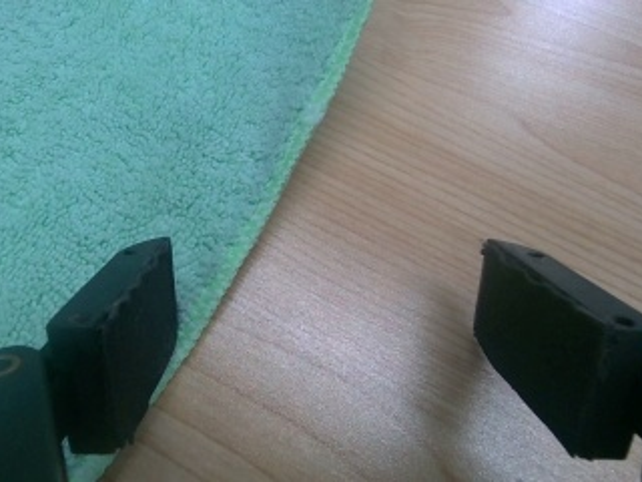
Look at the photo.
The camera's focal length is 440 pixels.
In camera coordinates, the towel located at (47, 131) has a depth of 11.1 cm.
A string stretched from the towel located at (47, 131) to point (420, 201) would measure 10.4 cm.
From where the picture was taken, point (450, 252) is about 12.0 cm away.
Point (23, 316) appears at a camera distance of 8.6 cm.
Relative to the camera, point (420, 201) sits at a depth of 12.6 cm.
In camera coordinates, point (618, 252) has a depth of 12.5 cm.
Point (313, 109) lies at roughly 12.6 cm from the camera.
